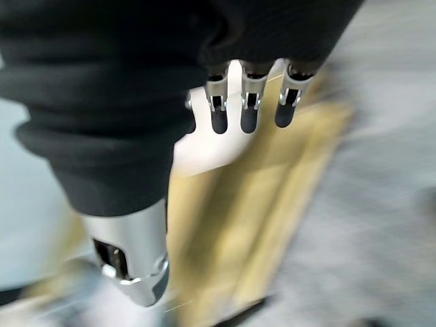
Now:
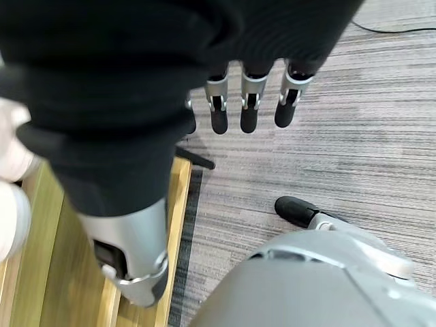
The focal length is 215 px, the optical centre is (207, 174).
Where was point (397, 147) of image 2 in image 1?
out of view
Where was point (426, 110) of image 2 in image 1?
out of view
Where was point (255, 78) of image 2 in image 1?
on the gripper
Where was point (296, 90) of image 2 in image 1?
on the gripper
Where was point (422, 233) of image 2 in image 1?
out of view
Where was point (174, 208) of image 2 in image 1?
[291, 172]
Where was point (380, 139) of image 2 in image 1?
out of view
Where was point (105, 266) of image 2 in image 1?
on the gripper
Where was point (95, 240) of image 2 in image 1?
on the gripper
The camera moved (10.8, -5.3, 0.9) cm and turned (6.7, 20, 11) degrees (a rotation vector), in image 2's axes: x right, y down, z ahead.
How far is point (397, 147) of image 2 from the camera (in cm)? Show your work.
In image 1: out of view, so can't triangulate
Estimated depth ≈ 50.2 cm
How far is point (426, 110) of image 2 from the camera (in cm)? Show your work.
In image 1: out of view, so can't triangulate
Estimated depth ≈ 48.7 cm
